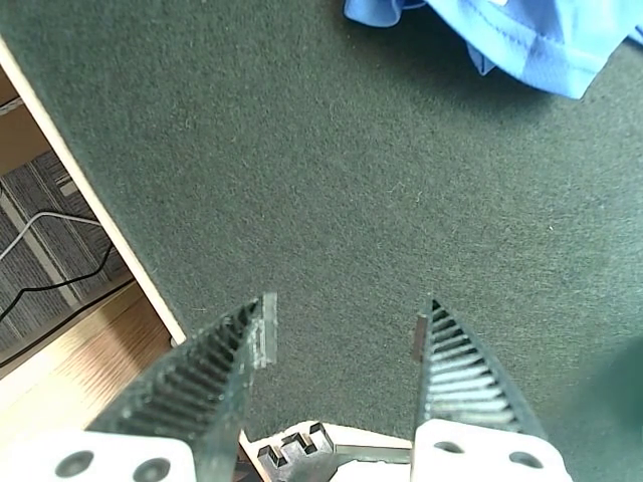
<question>Of the point at (636, 34) and the point at (559, 312), which sits deeper in the scene?</question>
<answer>point at (559, 312)</answer>
<question>Of the point at (301, 421) and the point at (269, 328), which sits deeper in the scene?</question>
<answer>point at (301, 421)</answer>
<question>Distance of the point at (525, 251) from the lens? Give it in m. Just the number.</question>
<answer>0.204</answer>
<question>Distance between the point at (559, 312) and the point at (525, 251) please
Give it in m. Just the number.</question>
<answer>0.034</answer>
<question>What is the true 3D distance from the point at (250, 195) to the point at (445, 169)? Give it in m. Just the number.</question>
<answer>0.087</answer>
<question>How far is the point at (250, 195) from where the picture was taken? Give it in m. Just the number.</question>
<answer>0.208</answer>
